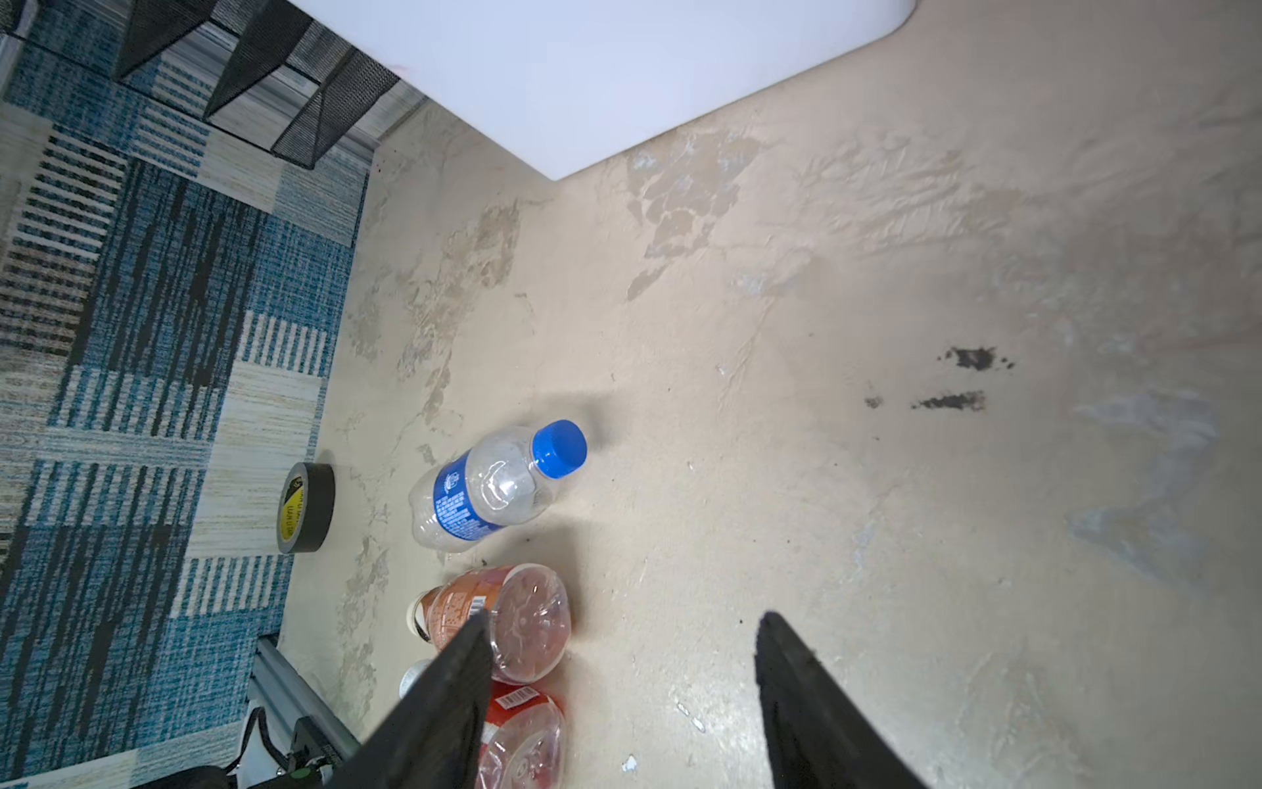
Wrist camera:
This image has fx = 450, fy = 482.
- estimated width of the blue-labelled bottle: 0.054m
